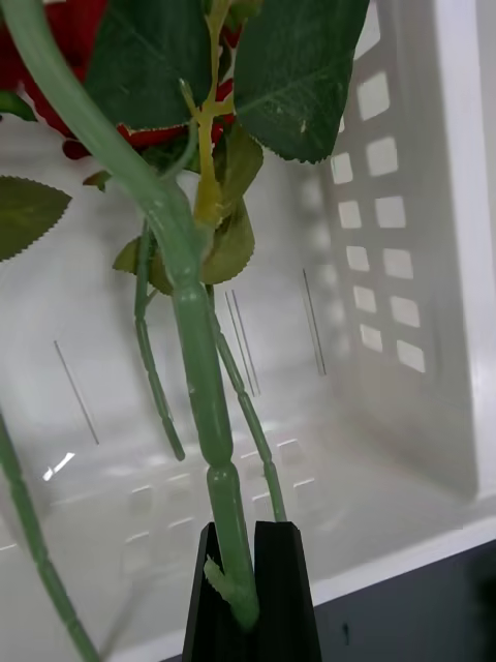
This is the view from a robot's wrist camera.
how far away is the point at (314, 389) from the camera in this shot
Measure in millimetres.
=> 274 millimetres
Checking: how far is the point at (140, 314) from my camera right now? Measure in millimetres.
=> 240 millimetres
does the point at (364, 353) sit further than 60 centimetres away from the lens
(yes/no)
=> no
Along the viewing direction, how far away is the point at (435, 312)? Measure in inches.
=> 7.2 inches
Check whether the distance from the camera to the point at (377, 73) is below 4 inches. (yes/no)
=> no
